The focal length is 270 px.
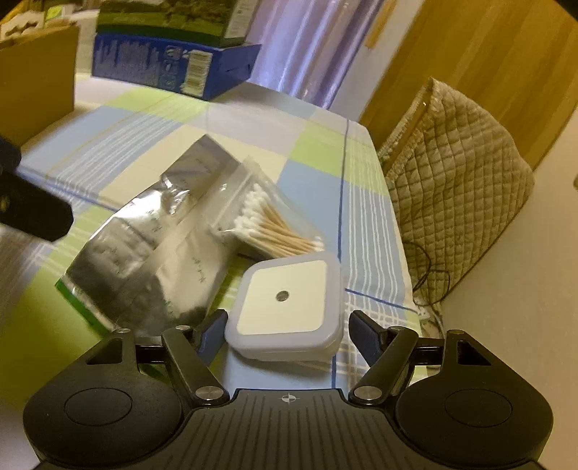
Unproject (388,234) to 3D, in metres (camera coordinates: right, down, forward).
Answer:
(0.116, -0.019, 0.298)

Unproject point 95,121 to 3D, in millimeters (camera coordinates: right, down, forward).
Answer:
(-244, -163, 250)

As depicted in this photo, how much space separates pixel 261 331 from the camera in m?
0.136

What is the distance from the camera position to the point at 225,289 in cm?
18.1

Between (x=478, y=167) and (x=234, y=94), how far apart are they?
0.550 m

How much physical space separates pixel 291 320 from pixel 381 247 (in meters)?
0.176

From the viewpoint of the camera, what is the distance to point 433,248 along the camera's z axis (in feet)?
2.135

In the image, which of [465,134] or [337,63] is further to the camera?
[337,63]

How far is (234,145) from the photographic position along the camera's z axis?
1.006 ft

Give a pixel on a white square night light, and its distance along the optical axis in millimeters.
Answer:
(283,298), 148 millimeters

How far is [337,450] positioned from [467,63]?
2.188 ft

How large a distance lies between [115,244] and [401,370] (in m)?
0.137

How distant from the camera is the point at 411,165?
1.701 feet

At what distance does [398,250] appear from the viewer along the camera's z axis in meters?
0.285

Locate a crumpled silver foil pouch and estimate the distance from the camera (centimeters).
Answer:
[151,246], 13.0 centimeters

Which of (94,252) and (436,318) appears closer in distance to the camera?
(94,252)

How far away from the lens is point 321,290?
0.143 metres

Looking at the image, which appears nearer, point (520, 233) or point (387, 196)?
point (387, 196)

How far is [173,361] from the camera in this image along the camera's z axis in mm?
71
